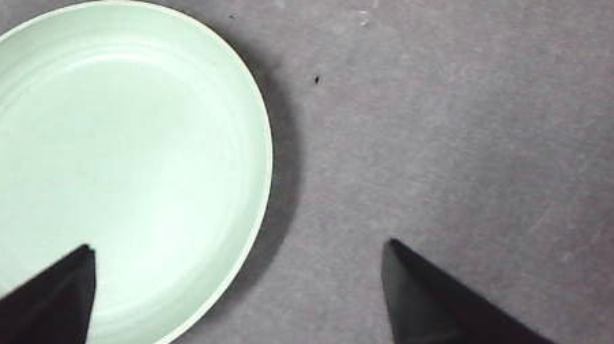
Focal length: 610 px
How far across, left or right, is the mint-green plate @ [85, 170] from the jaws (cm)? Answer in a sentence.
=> The lateral move that lines the hand up with the mint-green plate @ [85, 170] is 8.5 centimetres to the left.
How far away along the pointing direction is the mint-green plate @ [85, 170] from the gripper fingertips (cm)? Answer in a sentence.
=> The approach depth from the fingertips to the mint-green plate @ [85, 170] is about 20.1 centimetres.
